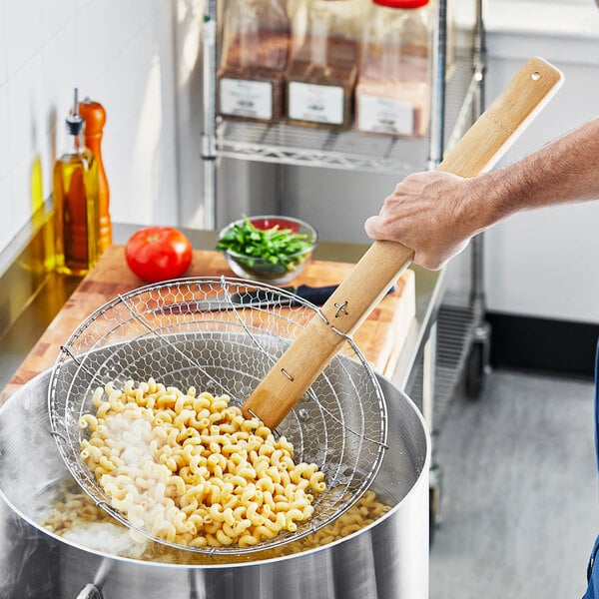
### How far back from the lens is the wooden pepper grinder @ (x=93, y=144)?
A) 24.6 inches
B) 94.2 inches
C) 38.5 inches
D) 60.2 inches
B

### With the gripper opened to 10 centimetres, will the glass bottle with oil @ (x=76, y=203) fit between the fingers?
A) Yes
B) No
A

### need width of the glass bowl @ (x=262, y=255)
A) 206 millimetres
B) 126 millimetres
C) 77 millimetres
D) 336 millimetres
B

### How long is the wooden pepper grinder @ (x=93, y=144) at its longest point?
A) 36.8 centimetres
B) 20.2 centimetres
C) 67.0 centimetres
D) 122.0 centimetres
B

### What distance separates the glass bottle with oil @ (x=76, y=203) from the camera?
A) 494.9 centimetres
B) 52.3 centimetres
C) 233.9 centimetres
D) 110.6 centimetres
C

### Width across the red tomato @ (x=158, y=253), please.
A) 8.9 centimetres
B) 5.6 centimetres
A

